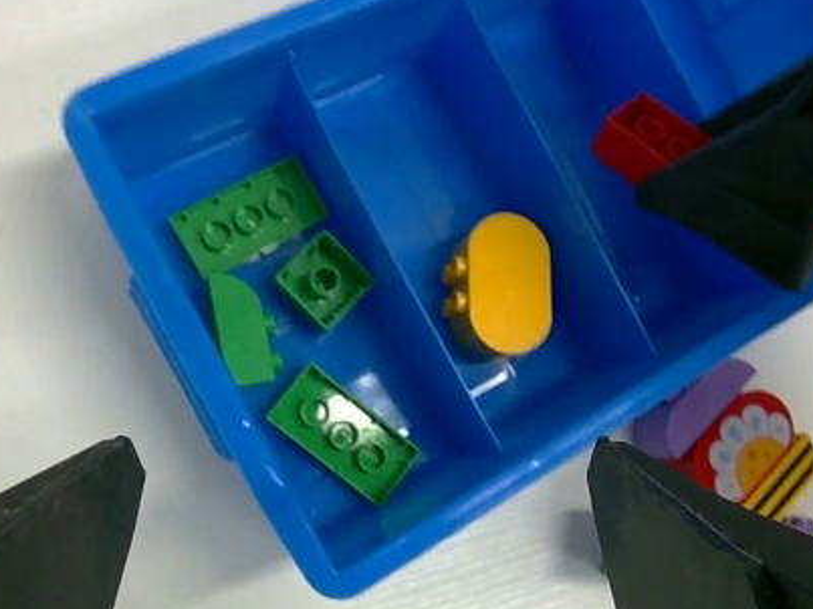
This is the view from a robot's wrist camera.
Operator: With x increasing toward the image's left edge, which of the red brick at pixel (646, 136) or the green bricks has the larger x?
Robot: the green bricks
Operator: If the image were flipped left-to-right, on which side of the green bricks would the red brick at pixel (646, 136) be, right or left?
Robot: left
